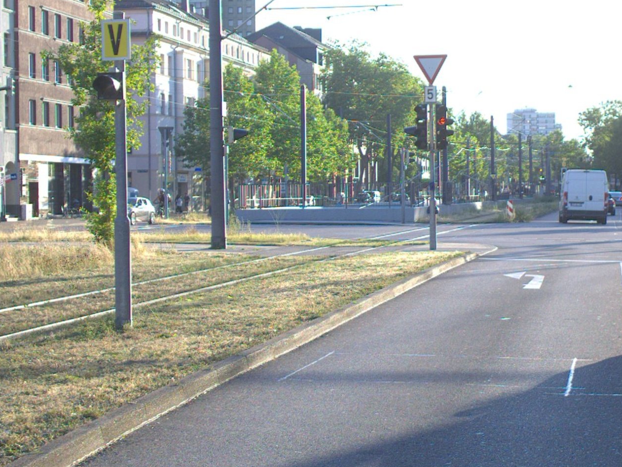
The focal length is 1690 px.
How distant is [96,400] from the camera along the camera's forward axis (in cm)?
1128

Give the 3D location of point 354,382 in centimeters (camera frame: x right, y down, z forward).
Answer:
(34, 115, 1307)

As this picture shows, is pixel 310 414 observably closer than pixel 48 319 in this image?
Yes

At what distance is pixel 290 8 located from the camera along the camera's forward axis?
1613 inches

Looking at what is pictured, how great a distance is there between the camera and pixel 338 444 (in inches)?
394

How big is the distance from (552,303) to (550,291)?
2.27 meters

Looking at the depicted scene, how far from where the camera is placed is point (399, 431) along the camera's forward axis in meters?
10.7

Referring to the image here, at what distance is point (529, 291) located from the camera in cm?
2377

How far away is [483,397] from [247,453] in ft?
9.83

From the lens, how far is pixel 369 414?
36.9 ft

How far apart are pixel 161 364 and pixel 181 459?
4152mm

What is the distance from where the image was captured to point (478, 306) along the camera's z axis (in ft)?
68.7

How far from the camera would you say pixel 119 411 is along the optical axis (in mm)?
10658

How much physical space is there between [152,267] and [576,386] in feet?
63.6

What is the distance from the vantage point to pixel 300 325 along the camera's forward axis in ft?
55.6

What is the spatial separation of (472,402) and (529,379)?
1.54 metres

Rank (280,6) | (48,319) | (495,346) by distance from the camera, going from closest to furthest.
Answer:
(495,346) < (48,319) < (280,6)

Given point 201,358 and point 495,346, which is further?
point 495,346

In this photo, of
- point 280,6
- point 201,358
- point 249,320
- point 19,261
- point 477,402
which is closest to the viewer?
point 477,402

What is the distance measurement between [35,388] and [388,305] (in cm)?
906

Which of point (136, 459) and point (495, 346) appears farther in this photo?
point (495, 346)

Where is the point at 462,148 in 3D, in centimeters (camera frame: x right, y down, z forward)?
(363, -201, 4021)

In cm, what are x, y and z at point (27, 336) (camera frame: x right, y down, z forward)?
(-285, 103, 1712)
